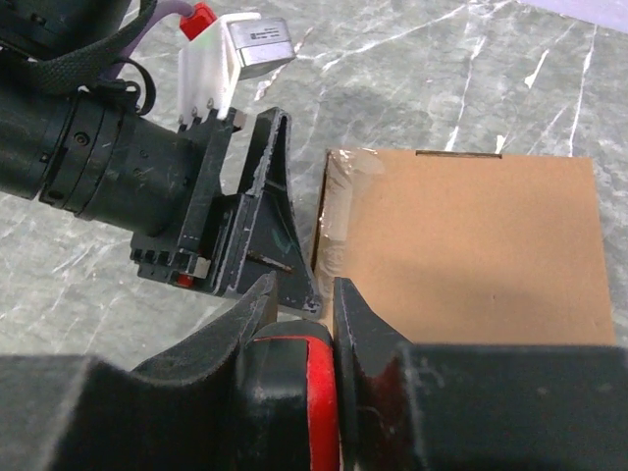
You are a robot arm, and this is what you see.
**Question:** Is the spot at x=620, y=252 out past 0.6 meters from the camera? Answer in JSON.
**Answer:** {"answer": false}

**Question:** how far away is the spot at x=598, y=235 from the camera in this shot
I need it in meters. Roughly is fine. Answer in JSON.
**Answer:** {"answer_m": 0.26}

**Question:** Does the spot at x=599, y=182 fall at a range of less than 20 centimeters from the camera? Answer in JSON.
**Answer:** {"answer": false}

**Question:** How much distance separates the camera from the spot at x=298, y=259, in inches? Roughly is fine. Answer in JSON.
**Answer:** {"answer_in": 10}

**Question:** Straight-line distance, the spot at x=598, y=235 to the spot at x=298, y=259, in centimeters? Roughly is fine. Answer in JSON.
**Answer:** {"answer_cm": 19}

